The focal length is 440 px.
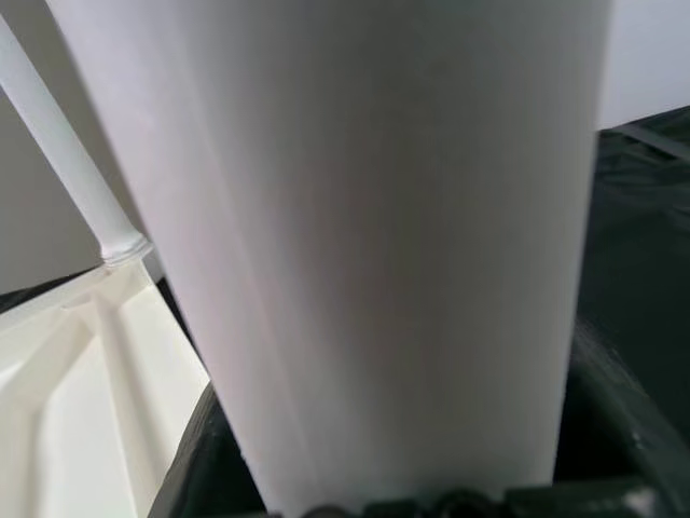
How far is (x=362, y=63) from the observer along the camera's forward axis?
41 mm

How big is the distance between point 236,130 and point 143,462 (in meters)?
0.214

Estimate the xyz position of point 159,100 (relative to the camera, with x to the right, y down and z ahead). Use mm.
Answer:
(-20, -16, 45)

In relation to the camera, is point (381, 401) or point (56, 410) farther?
point (56, 410)

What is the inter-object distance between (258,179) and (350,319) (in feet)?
0.064

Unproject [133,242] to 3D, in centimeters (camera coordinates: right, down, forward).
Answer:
(-21.3, -1.0, 43.0)

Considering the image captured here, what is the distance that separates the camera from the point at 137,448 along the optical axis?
8.41 inches

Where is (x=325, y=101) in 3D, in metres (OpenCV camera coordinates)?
(-0.002, -0.015, 0.043)

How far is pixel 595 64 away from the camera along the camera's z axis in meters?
0.063

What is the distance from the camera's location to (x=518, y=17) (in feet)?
0.136

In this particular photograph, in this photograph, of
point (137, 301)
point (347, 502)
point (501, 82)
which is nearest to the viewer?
point (501, 82)

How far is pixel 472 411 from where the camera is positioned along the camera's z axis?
0.058 m

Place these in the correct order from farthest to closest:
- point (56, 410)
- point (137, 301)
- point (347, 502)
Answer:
point (137, 301), point (56, 410), point (347, 502)

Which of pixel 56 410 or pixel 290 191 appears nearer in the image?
pixel 290 191

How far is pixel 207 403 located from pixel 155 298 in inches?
12.65

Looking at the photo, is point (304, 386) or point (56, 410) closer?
point (304, 386)

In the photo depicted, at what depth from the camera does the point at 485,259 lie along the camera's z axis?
0.165ft

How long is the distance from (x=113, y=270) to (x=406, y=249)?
0.408 meters

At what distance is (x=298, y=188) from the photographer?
46 mm

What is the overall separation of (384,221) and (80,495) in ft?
0.730

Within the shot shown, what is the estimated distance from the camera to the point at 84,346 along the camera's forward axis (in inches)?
12.02

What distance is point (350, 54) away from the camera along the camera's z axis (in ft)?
0.134
